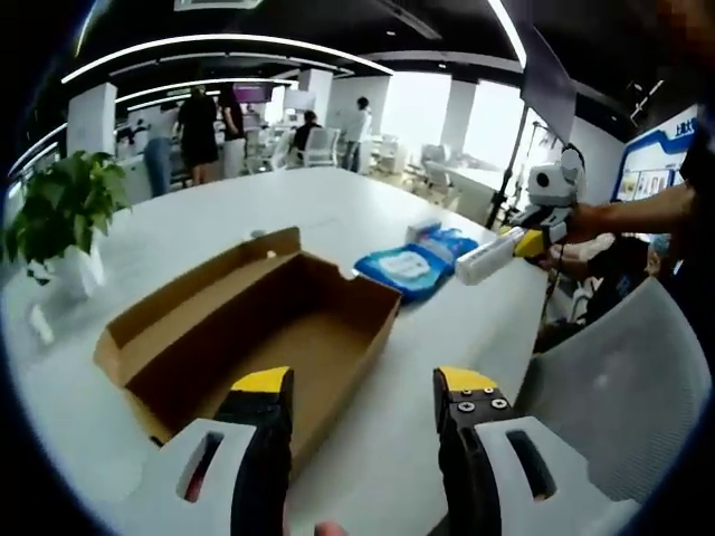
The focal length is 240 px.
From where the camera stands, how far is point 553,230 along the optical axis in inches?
9.02

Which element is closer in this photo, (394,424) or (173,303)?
(394,424)

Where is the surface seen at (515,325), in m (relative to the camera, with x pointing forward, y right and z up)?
(0.381, 0.290, -0.114)

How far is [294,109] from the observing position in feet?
10.42

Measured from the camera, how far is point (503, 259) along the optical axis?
23.7cm

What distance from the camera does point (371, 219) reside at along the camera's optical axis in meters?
0.68

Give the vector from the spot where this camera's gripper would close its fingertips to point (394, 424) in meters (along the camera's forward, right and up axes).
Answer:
(0.097, 0.035, -0.128)

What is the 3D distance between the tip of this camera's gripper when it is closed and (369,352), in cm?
9.1

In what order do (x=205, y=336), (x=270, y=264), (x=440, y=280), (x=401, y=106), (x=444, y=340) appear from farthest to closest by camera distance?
(x=401, y=106) > (x=440, y=280) > (x=444, y=340) > (x=270, y=264) > (x=205, y=336)

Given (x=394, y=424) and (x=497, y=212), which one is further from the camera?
(x=497, y=212)

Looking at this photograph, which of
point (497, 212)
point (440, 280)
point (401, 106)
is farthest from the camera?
point (401, 106)

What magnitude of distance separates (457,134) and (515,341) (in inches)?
200.47

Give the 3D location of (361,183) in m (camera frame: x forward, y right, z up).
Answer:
(0.998, -0.018, 0.364)

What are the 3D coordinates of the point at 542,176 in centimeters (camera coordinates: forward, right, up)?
(25.2, 25.5, 12.9)

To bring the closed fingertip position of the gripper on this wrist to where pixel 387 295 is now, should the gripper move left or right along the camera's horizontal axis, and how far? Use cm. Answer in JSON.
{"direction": "right", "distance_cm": 2.8}

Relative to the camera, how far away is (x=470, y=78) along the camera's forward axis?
11.400 ft

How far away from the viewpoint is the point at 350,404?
23.7cm

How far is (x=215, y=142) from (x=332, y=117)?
4.80 m

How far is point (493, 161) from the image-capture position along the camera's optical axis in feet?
12.78

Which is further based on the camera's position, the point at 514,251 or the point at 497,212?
the point at 497,212

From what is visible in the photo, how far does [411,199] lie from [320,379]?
81.3 cm

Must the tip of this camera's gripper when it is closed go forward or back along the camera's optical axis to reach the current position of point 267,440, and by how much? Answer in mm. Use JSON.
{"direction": "back", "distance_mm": 70}

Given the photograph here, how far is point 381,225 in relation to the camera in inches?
25.68

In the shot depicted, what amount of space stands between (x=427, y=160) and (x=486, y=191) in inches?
97.43

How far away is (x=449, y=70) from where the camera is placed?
3615 mm

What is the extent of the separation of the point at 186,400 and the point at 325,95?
730.1 centimetres

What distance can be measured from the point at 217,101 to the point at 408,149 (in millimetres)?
3883
